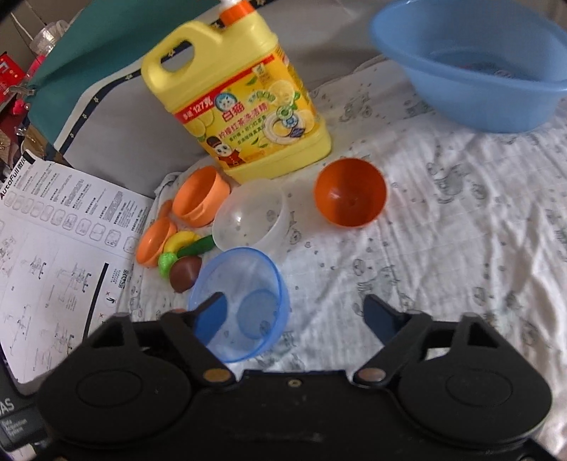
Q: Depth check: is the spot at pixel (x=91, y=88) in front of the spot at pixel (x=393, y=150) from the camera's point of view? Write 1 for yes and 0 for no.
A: 0
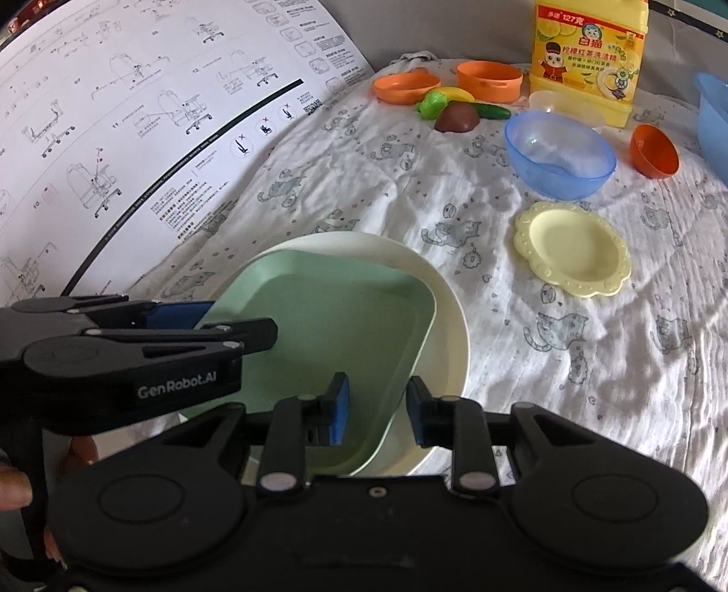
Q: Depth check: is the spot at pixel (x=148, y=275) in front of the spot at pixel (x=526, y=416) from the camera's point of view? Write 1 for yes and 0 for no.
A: 0
